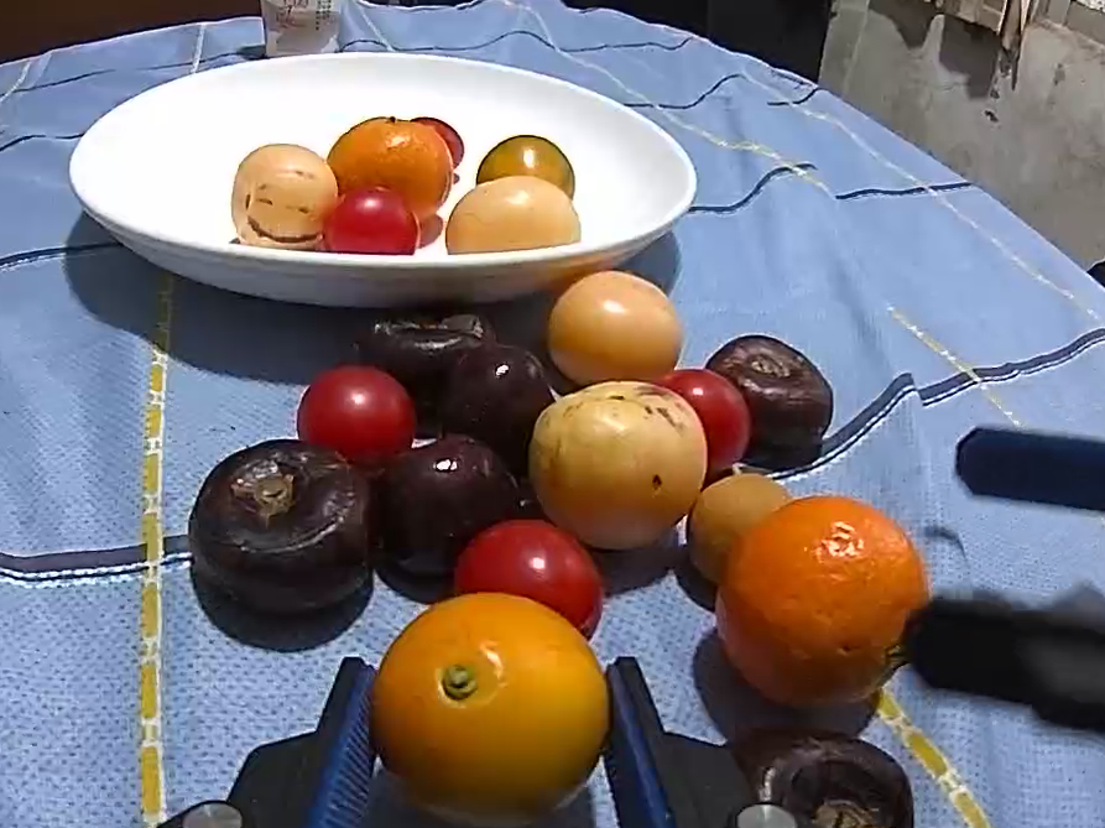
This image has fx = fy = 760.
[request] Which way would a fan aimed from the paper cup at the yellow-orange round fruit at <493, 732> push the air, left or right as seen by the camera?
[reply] Right
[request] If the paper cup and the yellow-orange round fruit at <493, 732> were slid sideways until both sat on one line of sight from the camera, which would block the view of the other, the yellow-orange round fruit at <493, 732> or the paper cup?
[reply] The yellow-orange round fruit
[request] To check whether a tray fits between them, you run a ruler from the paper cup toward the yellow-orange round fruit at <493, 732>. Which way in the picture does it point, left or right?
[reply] Right
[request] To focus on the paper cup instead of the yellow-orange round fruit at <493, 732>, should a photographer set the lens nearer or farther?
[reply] Farther
